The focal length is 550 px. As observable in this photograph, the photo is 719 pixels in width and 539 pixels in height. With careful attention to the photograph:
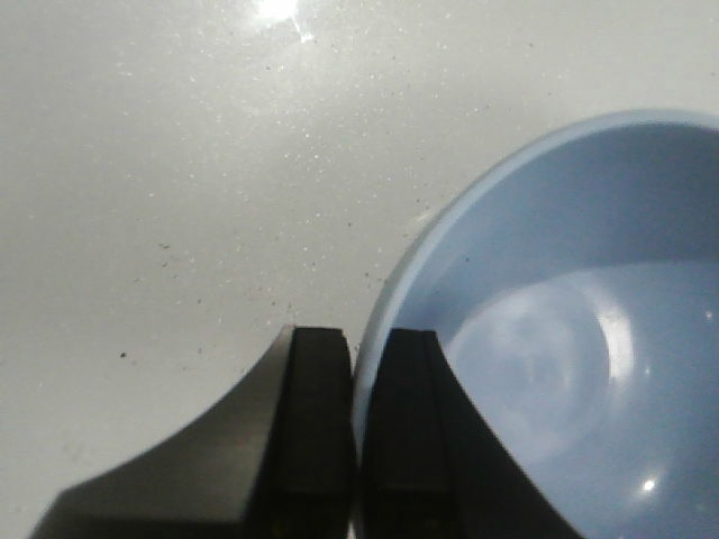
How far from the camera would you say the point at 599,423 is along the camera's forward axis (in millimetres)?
166

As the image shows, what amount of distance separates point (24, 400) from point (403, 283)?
127 mm

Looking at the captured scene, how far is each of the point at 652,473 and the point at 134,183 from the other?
0.179m

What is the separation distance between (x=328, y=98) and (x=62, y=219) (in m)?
0.093

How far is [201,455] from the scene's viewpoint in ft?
0.235

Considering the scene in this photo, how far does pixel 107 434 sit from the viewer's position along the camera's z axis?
6.87 inches

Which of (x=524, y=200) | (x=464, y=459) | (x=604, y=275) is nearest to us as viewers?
(x=464, y=459)

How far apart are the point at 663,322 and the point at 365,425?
0.372 feet

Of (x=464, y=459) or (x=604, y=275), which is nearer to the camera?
(x=464, y=459)

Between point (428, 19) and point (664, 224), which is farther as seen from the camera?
point (428, 19)

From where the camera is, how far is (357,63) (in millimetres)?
179

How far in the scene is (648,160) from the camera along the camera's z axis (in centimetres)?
13.6

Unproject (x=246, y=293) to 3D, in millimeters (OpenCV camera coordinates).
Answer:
(-37, 16, 177)

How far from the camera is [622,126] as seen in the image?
12.9 cm

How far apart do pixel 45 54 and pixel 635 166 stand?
0.178m

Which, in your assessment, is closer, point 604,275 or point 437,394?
point 437,394

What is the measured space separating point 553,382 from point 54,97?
0.179 metres

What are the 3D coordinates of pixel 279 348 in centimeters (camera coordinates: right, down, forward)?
(-1.6, 2.0, 10.7)

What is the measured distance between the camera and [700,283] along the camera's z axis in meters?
0.158

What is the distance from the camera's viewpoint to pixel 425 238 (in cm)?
15.3

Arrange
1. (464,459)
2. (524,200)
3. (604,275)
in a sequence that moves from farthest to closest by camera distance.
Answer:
(604,275), (524,200), (464,459)

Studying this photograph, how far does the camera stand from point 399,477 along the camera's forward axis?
2.88 inches

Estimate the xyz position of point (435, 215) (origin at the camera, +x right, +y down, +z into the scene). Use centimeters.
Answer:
(2.4, -1.0, 17.8)
